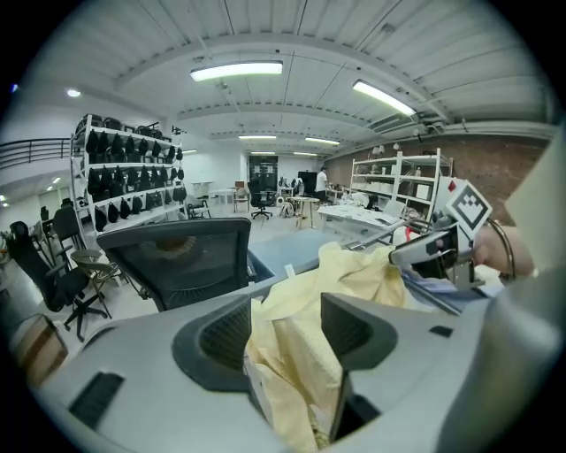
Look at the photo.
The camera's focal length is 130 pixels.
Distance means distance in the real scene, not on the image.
Operator: How far is the point at x=278, y=144 to the point at x=285, y=108? Write numbers in words.
Robot: eight feet
Operator: Taking the point at x=288, y=253 as the reference, how far behind it is the point at x=278, y=144 in depth? Write numbers in words.
Robot: thirteen feet
Operator: How far does the point at x=192, y=121 lie from the point of view of this shot? Write numbers in words.
Robot: nine feet
Operator: In this picture, how far from the camera is the point at x=240, y=148? Write numbers in words.
Robot: fifteen feet
Operator: Answer this for the image: the point at x=285, y=108 closer to the camera than the point at x=176, y=274? Return a boolean.
Robot: false
Operator: Distance of the point at x=192, y=121 relative to the point at x=176, y=274? Write numbers in words.
Robot: fifteen feet
Operator: What distance is the point at x=391, y=133 from the camera at? Write numbers in words.
Robot: eight feet
